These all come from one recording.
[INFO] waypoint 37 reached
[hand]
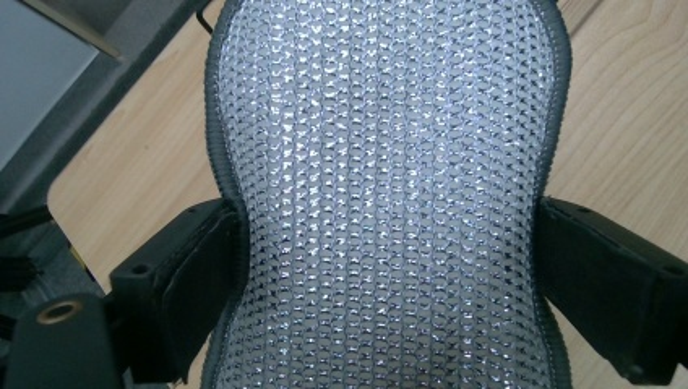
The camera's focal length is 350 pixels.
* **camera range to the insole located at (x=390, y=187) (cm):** 8.2
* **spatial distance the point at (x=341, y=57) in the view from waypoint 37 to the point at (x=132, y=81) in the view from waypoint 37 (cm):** 135.9
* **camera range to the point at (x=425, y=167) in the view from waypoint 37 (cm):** 8.1
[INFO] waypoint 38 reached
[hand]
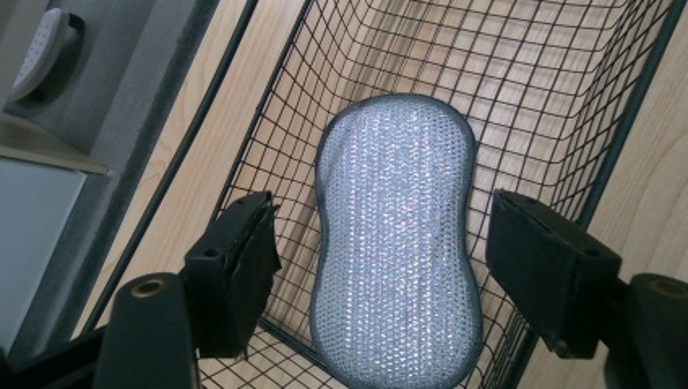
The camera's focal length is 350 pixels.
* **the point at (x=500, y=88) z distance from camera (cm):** 21.0
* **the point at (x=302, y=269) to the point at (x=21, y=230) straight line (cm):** 125.8
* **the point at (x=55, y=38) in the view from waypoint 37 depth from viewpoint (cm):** 105.8
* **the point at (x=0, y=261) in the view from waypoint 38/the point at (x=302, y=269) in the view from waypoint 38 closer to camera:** point at (x=302, y=269) in the view from waypoint 38
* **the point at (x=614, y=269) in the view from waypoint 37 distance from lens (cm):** 6.5
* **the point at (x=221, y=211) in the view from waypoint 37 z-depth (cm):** 8.2
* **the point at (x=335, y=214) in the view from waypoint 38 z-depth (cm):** 21.7
